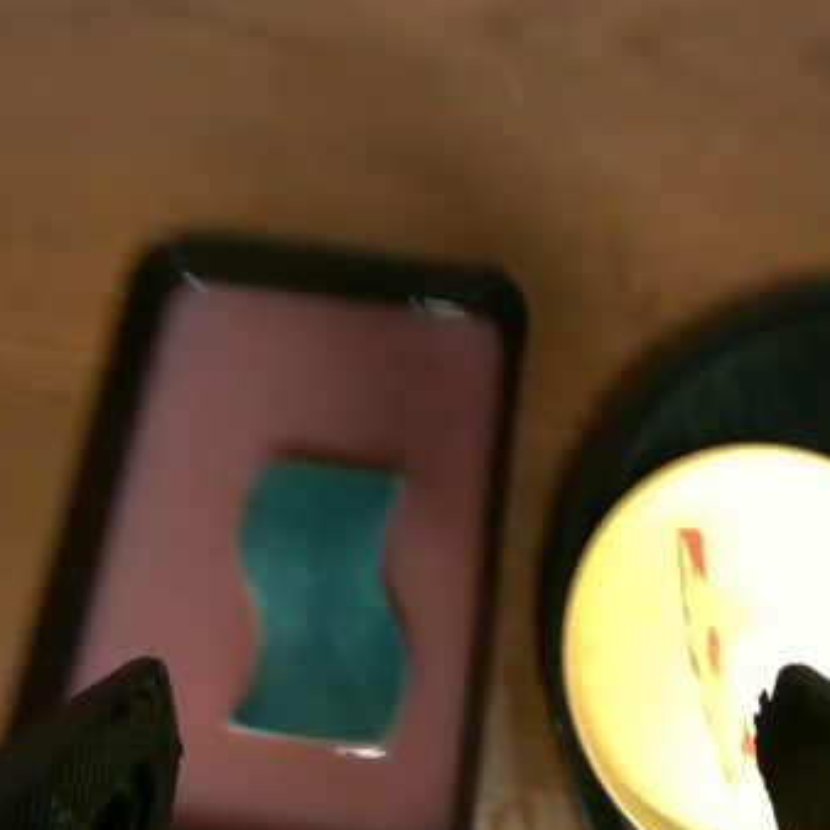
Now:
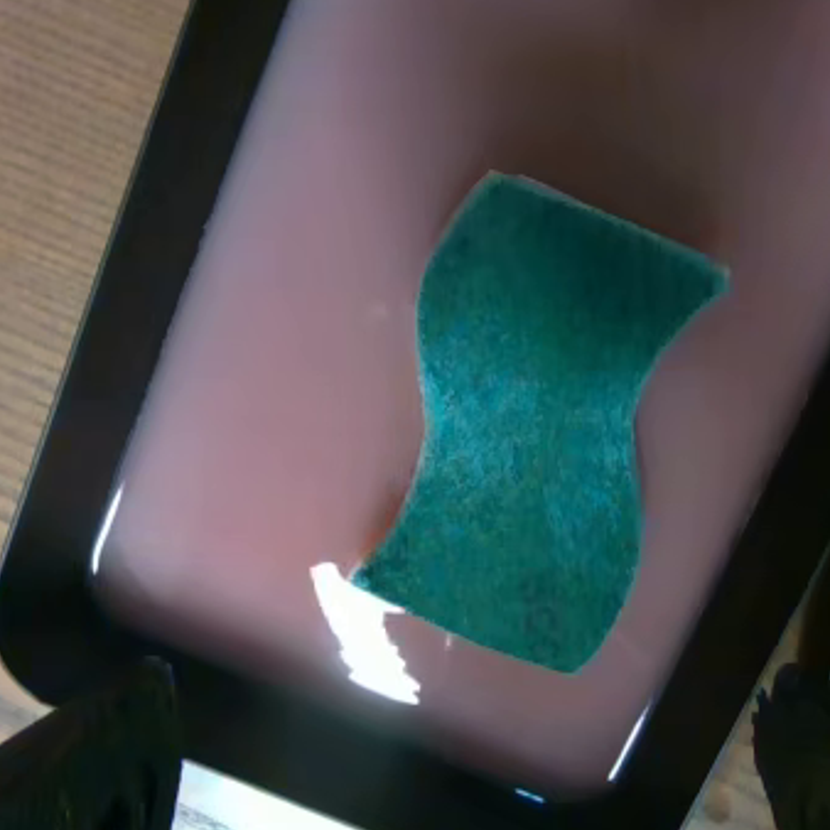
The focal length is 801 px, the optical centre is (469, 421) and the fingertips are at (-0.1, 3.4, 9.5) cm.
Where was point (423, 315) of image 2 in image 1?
[242, 550]
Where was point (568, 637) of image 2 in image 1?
[370, 717]
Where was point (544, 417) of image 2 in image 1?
[321, 585]
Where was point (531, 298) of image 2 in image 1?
[299, 520]
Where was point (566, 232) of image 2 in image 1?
[309, 479]
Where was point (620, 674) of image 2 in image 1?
[427, 737]
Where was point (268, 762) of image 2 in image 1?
out of view
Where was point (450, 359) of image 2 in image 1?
[261, 567]
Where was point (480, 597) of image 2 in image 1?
[309, 709]
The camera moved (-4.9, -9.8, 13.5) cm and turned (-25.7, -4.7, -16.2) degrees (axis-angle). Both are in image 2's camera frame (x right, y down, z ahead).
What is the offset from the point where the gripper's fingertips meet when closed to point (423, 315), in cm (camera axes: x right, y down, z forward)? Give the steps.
In image 1: (242, 550)
Lens distortion: small
Without the rotation = (242, 550) rotated by (25.7, 4.7, 16.2) degrees = (328, 126)
Shift in y = 126 - 315 = -189 px
Pixels from centre = 126 - 421 = -295 px
Depth = (focal length × move down - pixels from centre × move ahead) / shift = (801 × (-9.8) - (-295) × 13.5) / (-189) = (-7849.8 - (-3982.5)) / (-189) = -3867.3 / (-189) = 20.5 cm
Right of the camera = (x - centre x) × depth / focal length = (423 - 469) × 20.5 / 801 = -1.2 cm
Down from the camera = (y - centre y) × depth / focal length = (315 - 421) × 20.5 / 801 = -2.7 cm
Offset = (right, down, depth) - fingertips = (-1.2, -2.7, 20.5) - (-0.1, 3.4, 9.5) = (-1.1, -6.1, 11.0) cm
Between the fingers? no
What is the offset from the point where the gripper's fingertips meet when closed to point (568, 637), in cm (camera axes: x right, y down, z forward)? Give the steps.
In image 1: (370, 717)
Lens distortion: small
Without the rotation = (370, 717) rotated by (25.7, 4.7, 16.2) degrees = (415, 321)
Shift in y = 321 - 637 = -316 px
Pixels from centre = 321 - 421 = -100 px
Depth = (focal length × move down - pixels from centre × move ahead) / shift = (801 × (-9.8) - (-100) × 13.5) / (-316) = (-7849.8 - (-1350)) / (-316) = -6499.8 / (-316) = 20.6 cm
Right of the camera = (x - centre x) × depth / focal length = (568 - 469) × 20.6 / 801 = 2.5 cm
Down from the camera = (y - centre y) × depth / focal length = (637 - 421) × 20.6 / 801 = 5.6 cm
Offset = (right, down, depth) - fingertips = (2.5, 5.6, 20.6) - (-0.1, 3.4, 9.5) = (2.6, 2.2, 11.1) cm
Between the fingers? no
